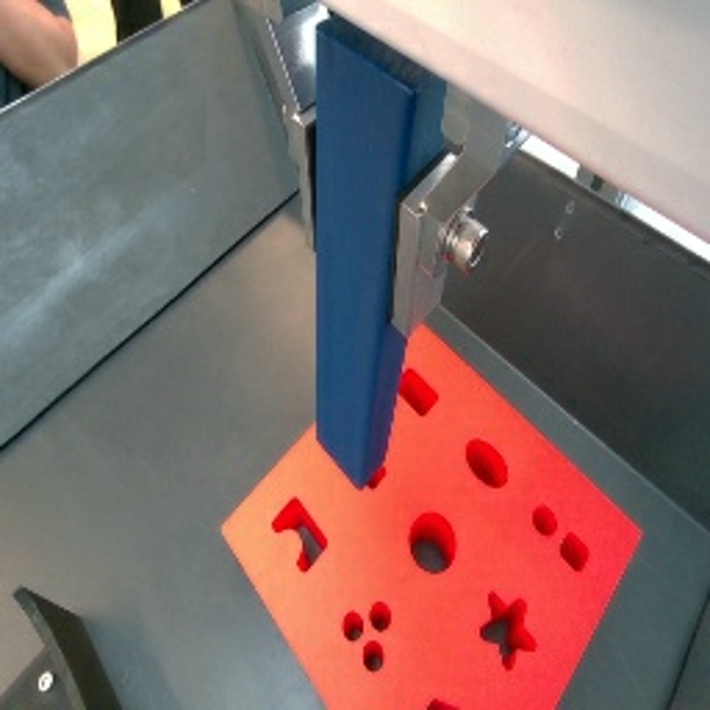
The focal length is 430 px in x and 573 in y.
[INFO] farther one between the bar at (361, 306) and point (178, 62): Point (178, 62).
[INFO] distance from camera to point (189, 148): 524 mm.
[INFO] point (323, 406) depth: 200 mm.
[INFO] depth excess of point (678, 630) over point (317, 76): 220 mm.
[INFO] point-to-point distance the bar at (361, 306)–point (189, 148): 461 mm.
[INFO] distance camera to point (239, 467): 415 mm.
